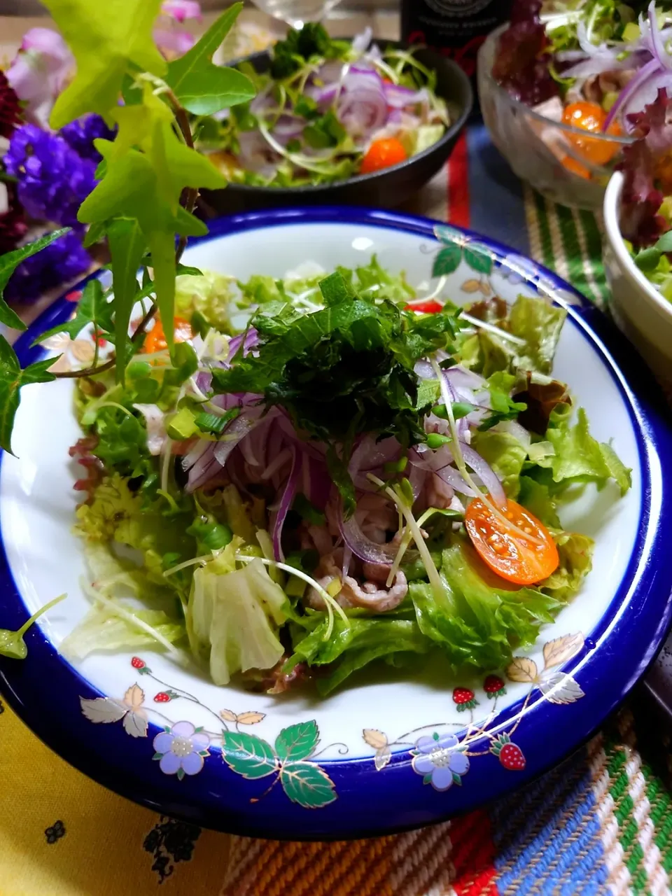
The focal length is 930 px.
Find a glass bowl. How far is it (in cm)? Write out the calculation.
Location: (544, 143)
Endpoints: (479, 78), (602, 198)
Span in pixels = sqrt((602 - 479)**2 + (198 - 78)**2) = 172 px
Physical span ~ 8.5 cm
Depth = focal length * physical span / span in pixels = 930 * 8.5 / 172 = 46.0 cm
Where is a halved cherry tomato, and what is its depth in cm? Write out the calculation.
Location: (511, 543)
Endpoints: (467, 508), (552, 572)
Span in pixels = sqrt((552 - 467)**2 + (572 - 508)**2) = 106 px
Physical span ~ 3.8 cm
Depth = focal length * physical span / span in pixels = 930 * 3.8 / 106 = 33.3 cm
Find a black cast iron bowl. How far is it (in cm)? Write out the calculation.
Location: (361, 185)
Endpoints: (208, 215), (471, 108)
Span in pixels = sqrt((471 - 208)**2 + (215 - 108)**2) = 284 px
Physical span ~ 13.8 cm
Depth = focal length * physical span / span in pixels = 930 * 13.8 / 284 = 45.2 cm
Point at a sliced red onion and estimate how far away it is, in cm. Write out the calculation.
Location: (285, 506)
Endpoints: (275, 558), (297, 451)
Span in pixels = sqrt((297 - 275)**2 + (558 - 451)**2) = 109 px
Physical span ~ 3.9 cm
Depth = focal length * physical span / span in pixels = 930 * 3.9 / 109 = 33.3 cm
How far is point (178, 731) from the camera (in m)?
0.288
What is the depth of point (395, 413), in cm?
31.5
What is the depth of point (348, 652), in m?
0.314
